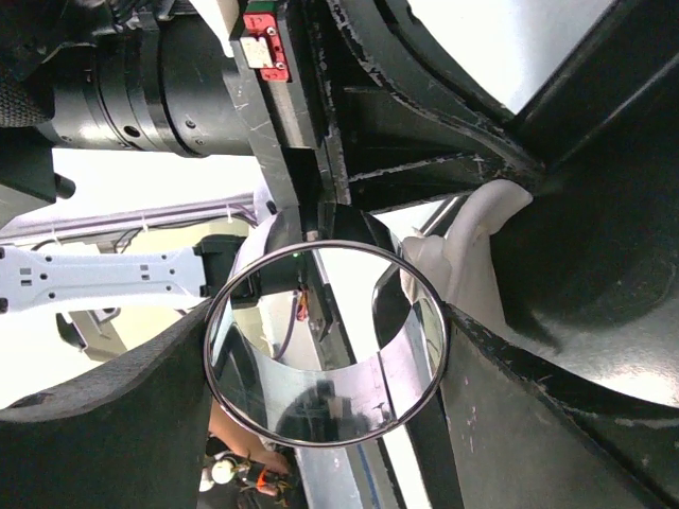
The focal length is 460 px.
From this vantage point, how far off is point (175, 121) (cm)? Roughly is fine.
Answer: 16 centimetres
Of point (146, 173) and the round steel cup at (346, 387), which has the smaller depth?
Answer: the round steel cup at (346, 387)
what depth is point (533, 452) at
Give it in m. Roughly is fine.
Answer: 0.07 metres
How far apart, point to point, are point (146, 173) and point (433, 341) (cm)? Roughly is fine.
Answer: 88 centimetres
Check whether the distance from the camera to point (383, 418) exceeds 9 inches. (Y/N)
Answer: N
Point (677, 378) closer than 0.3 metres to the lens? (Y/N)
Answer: Y
